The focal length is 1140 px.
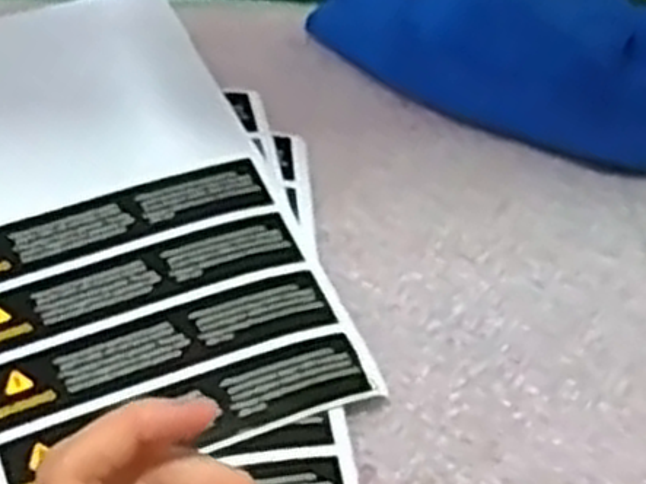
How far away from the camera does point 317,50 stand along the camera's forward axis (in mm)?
487

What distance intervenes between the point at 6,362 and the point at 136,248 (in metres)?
0.061

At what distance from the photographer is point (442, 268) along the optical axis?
1.383 feet

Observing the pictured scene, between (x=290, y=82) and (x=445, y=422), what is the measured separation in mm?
165

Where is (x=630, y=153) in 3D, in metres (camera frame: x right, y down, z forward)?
(0.122, -0.035, 0.460)

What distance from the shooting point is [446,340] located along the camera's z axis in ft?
1.324

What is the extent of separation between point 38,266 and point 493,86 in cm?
20.0

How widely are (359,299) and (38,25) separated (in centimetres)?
18.5

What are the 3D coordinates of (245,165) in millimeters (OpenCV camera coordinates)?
(-30, -29, 433)

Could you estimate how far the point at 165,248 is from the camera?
402mm

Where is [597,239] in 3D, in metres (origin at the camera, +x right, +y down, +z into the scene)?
(0.102, -0.001, 0.436)

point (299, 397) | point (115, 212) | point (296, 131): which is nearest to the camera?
point (299, 397)

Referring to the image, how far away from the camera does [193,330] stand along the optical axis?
381mm

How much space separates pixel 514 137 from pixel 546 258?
6.3cm

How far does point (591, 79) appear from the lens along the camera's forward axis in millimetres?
466

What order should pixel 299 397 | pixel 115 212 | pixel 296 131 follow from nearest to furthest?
1. pixel 299 397
2. pixel 115 212
3. pixel 296 131

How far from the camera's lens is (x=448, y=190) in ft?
1.460

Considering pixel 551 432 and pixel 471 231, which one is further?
pixel 471 231

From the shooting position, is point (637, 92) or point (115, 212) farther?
point (637, 92)

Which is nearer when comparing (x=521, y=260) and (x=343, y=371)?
(x=343, y=371)

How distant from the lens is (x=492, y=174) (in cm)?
45.3

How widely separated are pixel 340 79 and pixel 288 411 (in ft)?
0.547

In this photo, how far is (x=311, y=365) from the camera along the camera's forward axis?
38.0 cm
